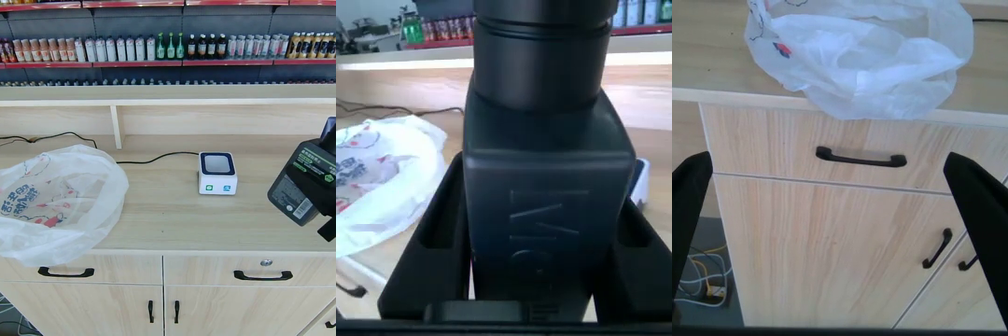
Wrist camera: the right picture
The image puts the shopping bag at pixel (x=869, y=51) at a depth of 31.3 centimeters.
From the lens, the surface at (x=1005, y=275) is about 9.3 centimeters away.
In terms of distance to the camera, between the surface at (x=717, y=259) and the surface at (x=793, y=131) the larger belongs to the surface at (x=717, y=259).
The surface at (x=875, y=317) appears at a camera distance of 83.5 centimeters.
Comparing the surface at (x=831, y=96) with the surface at (x=825, y=293), the nearer to the camera is the surface at (x=831, y=96).
